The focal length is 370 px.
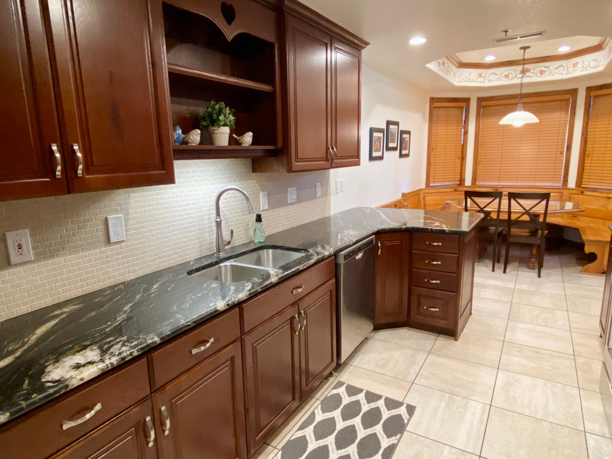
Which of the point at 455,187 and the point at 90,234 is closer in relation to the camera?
the point at 90,234

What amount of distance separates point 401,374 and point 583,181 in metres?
4.53

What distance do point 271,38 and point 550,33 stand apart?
2.22m

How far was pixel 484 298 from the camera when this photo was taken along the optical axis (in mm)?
3647

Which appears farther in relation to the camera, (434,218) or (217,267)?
(434,218)

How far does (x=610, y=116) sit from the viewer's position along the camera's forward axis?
4869mm

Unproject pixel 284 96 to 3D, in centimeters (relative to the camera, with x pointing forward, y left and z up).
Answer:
(218, 13, 78)

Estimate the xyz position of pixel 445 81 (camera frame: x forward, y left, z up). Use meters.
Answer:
(4.77, -1.76, 1.87)

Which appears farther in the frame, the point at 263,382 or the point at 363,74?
the point at 363,74

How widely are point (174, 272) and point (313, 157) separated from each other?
1172mm

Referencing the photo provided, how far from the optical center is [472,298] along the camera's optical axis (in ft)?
10.9

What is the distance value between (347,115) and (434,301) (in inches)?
62.3

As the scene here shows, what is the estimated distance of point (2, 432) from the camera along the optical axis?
829 mm

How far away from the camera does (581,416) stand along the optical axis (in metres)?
2.05

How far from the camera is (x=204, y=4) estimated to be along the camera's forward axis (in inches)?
64.9

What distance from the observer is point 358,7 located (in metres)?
2.25

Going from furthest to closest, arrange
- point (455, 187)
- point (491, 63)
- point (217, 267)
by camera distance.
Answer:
point (455, 187) → point (491, 63) → point (217, 267)

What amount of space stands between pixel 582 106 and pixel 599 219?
5.10 ft

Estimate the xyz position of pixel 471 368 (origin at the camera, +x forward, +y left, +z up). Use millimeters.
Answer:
(2500, -1110, -936)

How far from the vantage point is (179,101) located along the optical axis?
1863 mm

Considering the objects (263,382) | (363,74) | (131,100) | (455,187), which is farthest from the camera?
(455,187)

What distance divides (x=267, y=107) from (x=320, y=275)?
3.42ft

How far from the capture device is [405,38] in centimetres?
287
